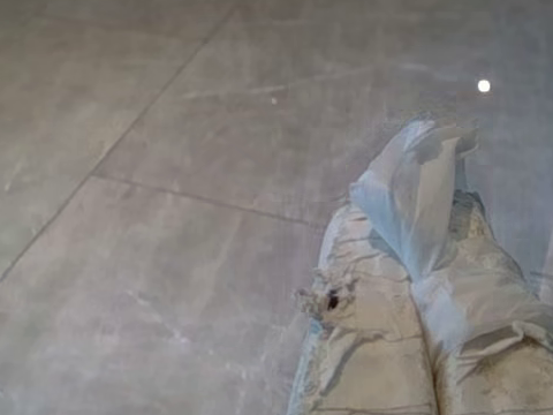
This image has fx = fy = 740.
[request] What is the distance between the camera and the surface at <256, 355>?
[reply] 984 millimeters
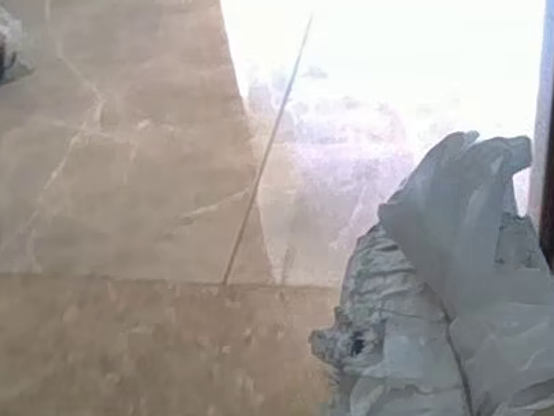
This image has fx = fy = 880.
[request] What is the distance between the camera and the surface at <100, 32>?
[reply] 1775 millimeters
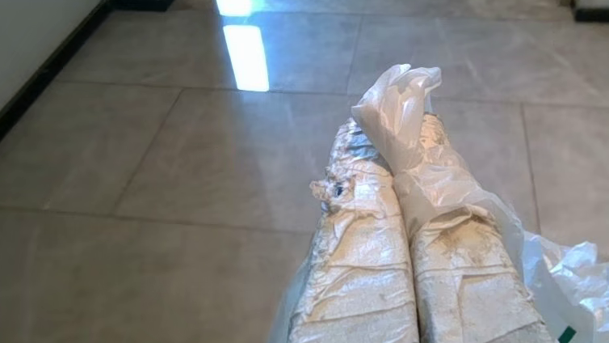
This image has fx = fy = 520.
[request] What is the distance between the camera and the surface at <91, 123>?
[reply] 1310 millimeters
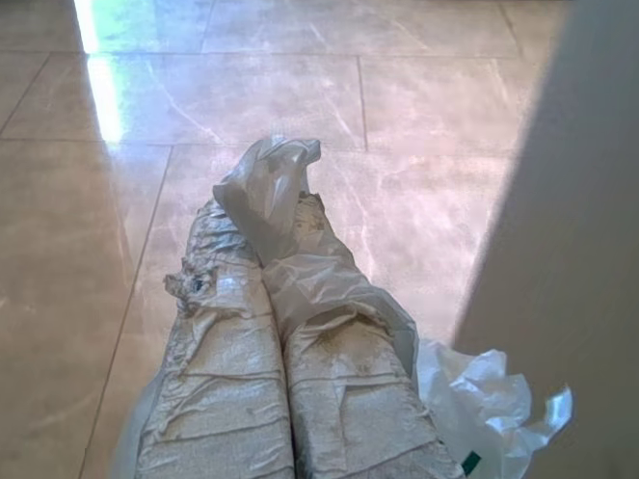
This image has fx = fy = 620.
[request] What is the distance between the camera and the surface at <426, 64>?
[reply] 1671 millimeters
